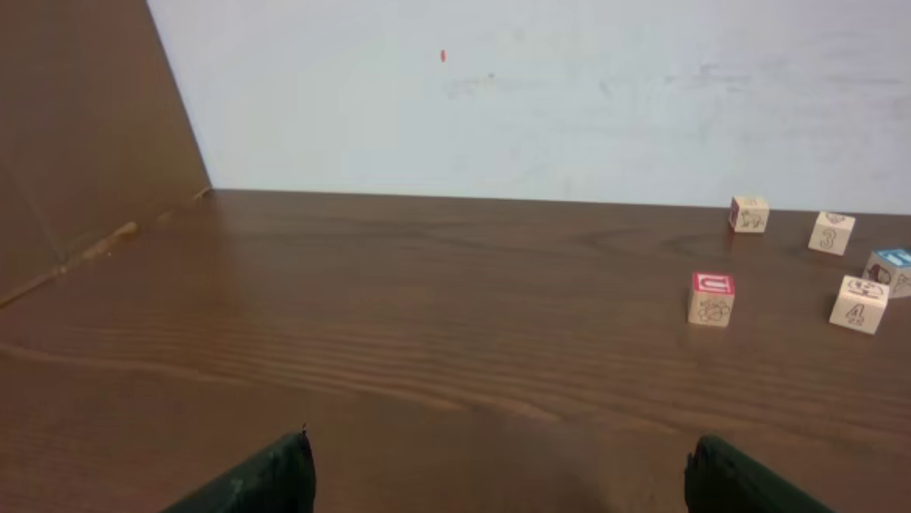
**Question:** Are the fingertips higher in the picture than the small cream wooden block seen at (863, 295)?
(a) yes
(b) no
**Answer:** b

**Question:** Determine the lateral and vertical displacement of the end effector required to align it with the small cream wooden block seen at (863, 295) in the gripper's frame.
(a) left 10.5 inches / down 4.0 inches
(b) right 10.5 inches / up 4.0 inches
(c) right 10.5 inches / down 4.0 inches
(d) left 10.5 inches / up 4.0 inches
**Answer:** c

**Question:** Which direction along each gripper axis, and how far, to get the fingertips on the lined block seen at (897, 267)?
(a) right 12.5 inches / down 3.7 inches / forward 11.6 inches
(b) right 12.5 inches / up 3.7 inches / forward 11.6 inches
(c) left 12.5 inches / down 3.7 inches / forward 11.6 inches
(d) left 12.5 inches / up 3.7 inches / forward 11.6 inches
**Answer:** a

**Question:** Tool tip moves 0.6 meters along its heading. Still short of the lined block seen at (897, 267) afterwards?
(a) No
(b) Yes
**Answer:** a

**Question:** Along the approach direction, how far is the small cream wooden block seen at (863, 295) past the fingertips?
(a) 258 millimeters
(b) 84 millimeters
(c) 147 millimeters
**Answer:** a

